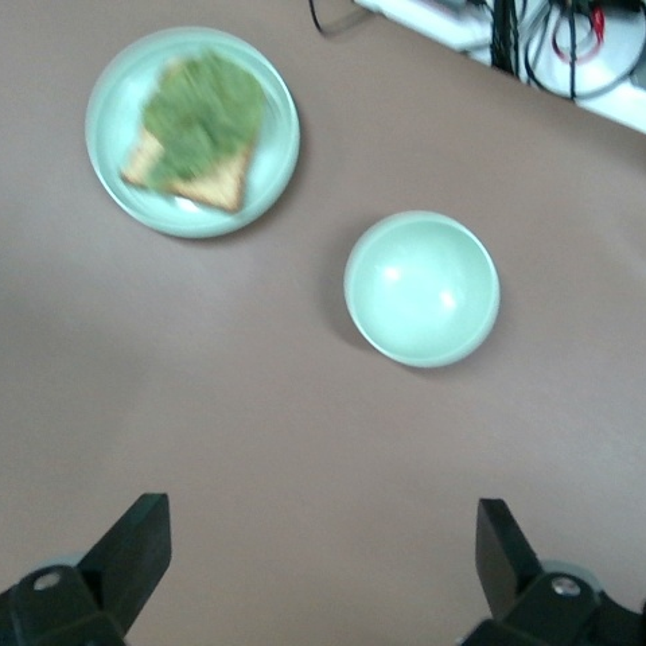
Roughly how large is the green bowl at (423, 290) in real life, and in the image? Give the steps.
Physical size: about 14.2 cm
Opposite edges: (365, 232), (478, 345)
Size in pixels = sqrt((478 - 365)^2 + (345 - 232)^2) = 160 px
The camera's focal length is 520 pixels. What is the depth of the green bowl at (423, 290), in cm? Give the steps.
Distance = focal length * physical size / size in pixels = 520 * 14.2 / 160 = 46.1 cm
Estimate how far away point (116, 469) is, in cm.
49.8
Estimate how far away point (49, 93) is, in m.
0.516
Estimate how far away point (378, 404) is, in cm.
51.1
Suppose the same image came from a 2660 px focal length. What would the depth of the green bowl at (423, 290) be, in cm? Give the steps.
Distance = focal length * physical size / size in pixels = 2660 * 14.2 / 160 = 236.1 cm
